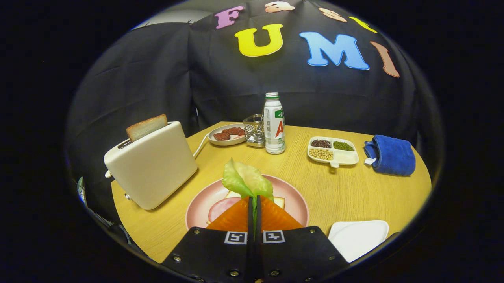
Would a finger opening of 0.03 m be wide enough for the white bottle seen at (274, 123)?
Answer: No.
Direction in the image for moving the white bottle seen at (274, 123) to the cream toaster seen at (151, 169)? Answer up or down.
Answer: Down.
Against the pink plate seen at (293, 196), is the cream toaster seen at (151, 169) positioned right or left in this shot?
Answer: Left.
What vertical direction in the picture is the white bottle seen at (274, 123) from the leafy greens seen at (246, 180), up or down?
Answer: Up.
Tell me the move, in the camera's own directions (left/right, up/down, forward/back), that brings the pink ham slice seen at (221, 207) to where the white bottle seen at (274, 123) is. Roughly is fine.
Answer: Right: 0.11 m / up: 0.19 m / forward: 0.14 m.
